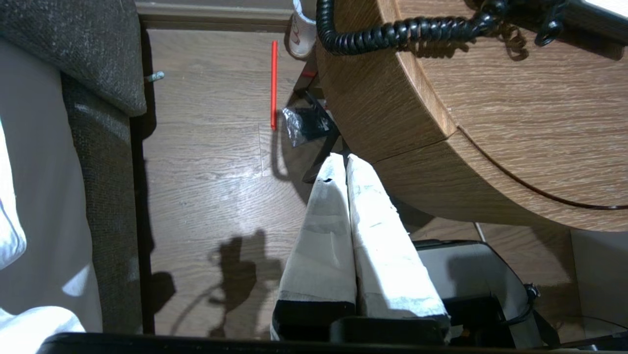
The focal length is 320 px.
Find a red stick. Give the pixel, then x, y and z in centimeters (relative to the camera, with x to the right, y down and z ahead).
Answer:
[274,83], at (-10.1, -25.4, 83.2)

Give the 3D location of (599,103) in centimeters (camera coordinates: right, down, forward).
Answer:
(23.3, -6.3, 25.6)

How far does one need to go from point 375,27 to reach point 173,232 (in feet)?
2.236

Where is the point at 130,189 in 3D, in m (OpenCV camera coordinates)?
(-0.346, 0.015, 0.600)

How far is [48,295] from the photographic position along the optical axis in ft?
0.997

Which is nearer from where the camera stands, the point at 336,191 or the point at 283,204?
the point at 336,191

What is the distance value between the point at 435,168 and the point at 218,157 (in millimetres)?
625

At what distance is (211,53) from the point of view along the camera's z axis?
80.1cm

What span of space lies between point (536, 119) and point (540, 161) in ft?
0.107

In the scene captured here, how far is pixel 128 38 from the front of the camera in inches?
21.74

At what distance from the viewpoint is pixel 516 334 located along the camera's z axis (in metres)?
0.608

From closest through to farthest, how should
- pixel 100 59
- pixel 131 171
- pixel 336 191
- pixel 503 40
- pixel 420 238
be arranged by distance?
pixel 336 191, pixel 503 40, pixel 100 59, pixel 131 171, pixel 420 238

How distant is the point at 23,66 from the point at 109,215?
0.244 meters

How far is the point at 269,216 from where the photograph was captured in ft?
2.626

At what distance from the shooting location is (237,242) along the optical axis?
778 mm

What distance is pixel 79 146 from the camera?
1.380 feet

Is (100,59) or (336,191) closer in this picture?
(336,191)

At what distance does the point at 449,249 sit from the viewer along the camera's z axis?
0.606 meters
